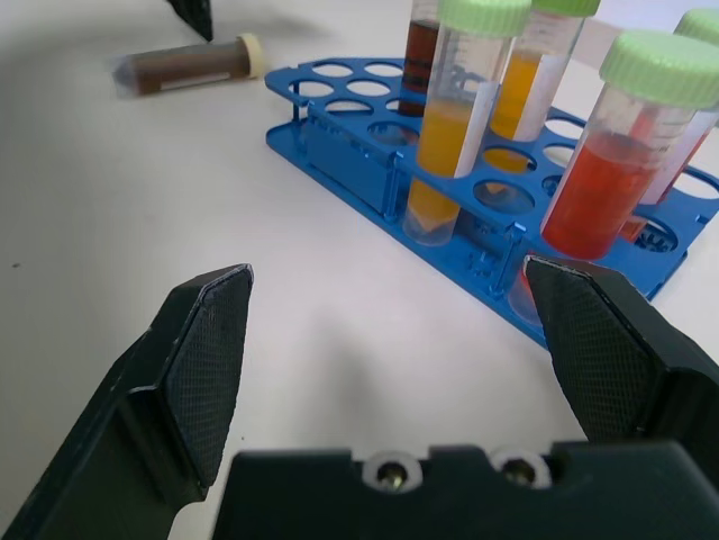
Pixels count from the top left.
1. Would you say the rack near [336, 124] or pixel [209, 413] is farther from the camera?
the rack near [336, 124]
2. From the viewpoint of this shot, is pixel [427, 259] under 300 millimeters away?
yes
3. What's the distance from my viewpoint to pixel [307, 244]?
about 23.2 centimeters
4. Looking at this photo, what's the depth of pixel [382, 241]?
about 23.9 centimeters
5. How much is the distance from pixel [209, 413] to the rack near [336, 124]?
about 19.3 centimeters
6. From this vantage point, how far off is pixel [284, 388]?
about 16.9 centimeters
